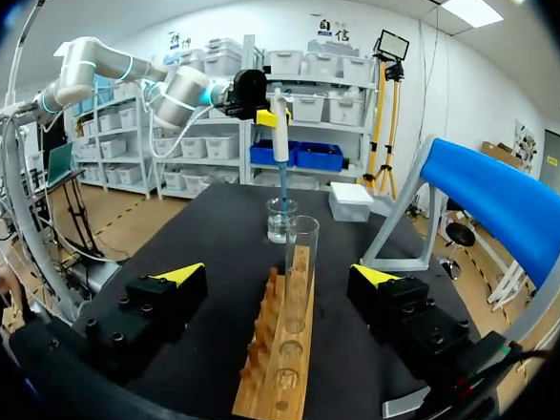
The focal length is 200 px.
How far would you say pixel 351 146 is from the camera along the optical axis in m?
2.15

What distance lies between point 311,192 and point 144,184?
2.42 meters

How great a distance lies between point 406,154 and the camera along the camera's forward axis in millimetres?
2054

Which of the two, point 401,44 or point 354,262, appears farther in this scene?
point 401,44

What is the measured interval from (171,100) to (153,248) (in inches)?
13.97

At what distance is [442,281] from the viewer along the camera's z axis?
30.1 cm

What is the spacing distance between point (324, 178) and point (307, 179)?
247 millimetres

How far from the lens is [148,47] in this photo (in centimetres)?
176.3

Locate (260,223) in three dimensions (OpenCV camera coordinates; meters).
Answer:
(-0.048, 0.035, 0.509)

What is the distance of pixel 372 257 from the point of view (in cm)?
34.6

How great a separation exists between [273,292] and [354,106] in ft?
5.39

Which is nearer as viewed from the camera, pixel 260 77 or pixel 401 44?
pixel 260 77

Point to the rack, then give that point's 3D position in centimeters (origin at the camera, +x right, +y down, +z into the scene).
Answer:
(277, 360), at (-0.2, 13.3, 14.2)

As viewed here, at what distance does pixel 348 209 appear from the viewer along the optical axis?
0.51 m

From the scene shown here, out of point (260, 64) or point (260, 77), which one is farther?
point (260, 64)

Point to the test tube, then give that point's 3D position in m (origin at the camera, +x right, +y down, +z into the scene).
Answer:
[300,261], at (0.013, 0.034, 0.133)

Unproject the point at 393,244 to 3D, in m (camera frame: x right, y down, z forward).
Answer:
(0.275, 0.088, 0.429)

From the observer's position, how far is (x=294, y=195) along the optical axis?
68.0cm

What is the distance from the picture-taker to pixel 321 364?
199mm
